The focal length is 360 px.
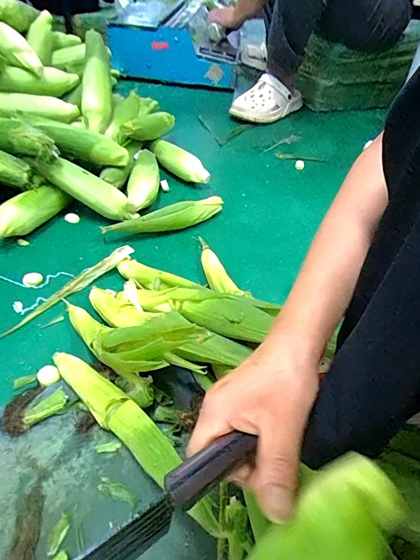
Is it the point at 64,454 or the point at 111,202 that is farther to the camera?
the point at 111,202

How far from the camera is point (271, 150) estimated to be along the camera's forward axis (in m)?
0.982

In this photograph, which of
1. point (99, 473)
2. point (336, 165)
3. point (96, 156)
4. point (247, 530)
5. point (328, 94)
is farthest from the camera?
point (328, 94)

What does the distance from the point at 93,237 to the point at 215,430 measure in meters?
0.521

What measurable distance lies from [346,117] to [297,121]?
0.190 m

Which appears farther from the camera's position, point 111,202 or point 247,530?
point 111,202

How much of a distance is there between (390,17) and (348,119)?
27.8 cm

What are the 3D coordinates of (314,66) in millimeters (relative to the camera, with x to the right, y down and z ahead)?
(325, -662, 1109)

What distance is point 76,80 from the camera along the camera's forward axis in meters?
0.786

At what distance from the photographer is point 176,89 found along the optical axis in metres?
1.238

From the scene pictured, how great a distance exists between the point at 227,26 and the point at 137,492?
146.8 centimetres

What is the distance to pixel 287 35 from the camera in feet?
3.252

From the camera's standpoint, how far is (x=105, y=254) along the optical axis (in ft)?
2.126

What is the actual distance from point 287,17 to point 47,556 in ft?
3.937

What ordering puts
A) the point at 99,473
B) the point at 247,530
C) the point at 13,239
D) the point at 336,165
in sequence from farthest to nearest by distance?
the point at 336,165 → the point at 13,239 → the point at 99,473 → the point at 247,530

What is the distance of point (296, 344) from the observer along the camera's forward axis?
25.5cm

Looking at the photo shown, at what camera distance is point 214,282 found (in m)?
0.579

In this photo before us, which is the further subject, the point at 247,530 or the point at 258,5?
the point at 258,5

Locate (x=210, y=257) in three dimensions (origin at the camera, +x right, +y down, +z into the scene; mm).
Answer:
(1, -39, 614)

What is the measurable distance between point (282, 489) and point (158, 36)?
132.9cm

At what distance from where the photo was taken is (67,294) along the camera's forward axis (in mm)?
558

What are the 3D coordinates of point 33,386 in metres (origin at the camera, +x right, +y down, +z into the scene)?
(-0.222, 0.134, 0.451)

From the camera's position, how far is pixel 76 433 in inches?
15.61
